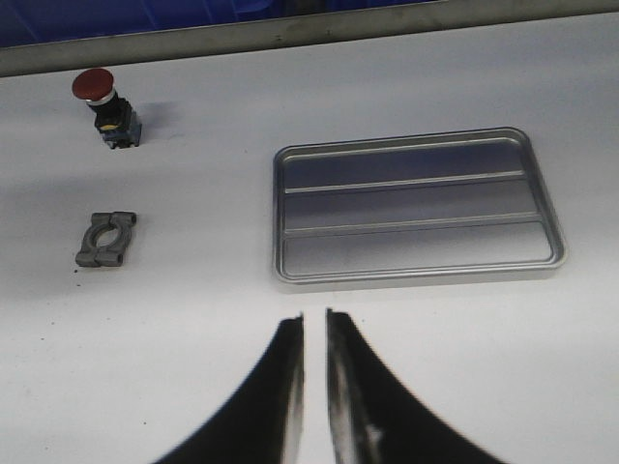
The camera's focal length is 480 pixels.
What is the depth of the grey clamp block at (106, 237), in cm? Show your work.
True size ~ 5.2 cm
Edges: (96, 266), (115, 212)
Size in the image = sqrt((115 - 96)**2 + (266 - 212)**2) = 57 px
Depth = focal length * true size / size in the image = 480 * 5.2 / 57 = 43.8 cm
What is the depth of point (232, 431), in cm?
6.9
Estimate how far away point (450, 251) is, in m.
0.389
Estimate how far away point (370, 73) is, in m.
0.510
